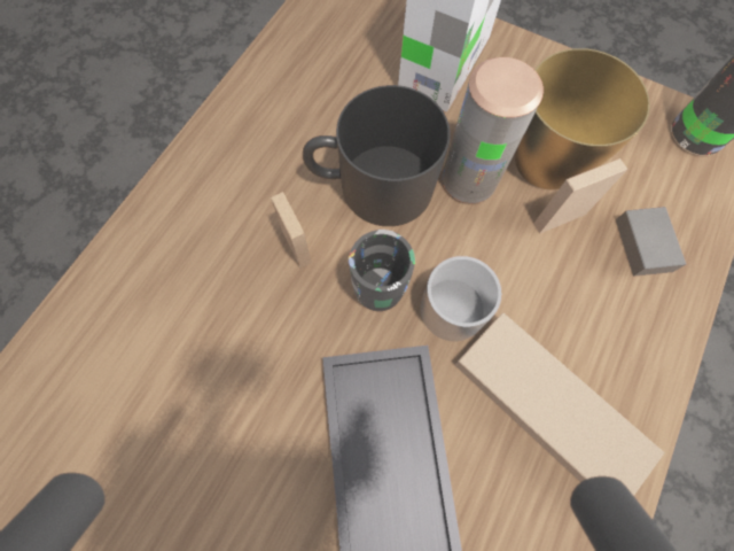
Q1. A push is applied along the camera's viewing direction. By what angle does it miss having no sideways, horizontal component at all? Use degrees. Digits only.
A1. 20

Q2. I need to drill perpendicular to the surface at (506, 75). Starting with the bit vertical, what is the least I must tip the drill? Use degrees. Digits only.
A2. 0

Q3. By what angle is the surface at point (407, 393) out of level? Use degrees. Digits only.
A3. 0

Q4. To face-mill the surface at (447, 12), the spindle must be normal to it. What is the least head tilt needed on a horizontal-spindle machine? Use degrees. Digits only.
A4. 0

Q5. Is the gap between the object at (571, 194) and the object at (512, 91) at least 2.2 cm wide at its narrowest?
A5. yes

